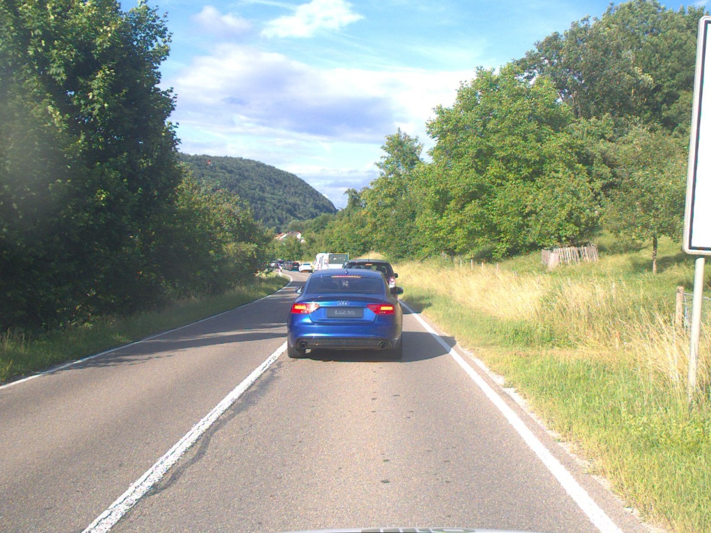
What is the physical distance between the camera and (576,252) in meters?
33.6

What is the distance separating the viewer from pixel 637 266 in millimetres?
29035

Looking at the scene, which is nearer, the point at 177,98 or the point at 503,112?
the point at 177,98

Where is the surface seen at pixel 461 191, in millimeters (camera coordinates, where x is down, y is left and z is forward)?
(-4247, -6297, 42161)

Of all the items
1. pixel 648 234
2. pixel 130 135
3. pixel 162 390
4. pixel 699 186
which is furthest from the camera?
pixel 648 234

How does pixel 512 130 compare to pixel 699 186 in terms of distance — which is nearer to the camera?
pixel 699 186

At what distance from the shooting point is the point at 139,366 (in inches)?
411

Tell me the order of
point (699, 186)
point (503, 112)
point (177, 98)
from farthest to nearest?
point (503, 112) → point (177, 98) → point (699, 186)

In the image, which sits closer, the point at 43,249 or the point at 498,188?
the point at 43,249

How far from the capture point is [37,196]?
12177 mm

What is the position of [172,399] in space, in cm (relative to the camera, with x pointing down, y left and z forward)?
(141, 203, 804)

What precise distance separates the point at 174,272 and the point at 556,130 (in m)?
31.2

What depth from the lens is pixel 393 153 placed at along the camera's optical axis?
76.3 metres

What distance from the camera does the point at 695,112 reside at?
21.5 ft

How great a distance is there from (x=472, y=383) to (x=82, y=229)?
8701 millimetres

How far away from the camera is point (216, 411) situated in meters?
7.27

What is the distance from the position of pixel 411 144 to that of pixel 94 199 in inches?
2544

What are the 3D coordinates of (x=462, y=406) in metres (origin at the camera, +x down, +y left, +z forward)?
(1.42, -1.15, 7.62)

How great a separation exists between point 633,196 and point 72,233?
1949 cm

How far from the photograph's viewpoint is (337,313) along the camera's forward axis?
10668mm

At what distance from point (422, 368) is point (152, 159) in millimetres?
9031

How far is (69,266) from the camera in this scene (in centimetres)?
1384

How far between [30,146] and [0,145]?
140cm
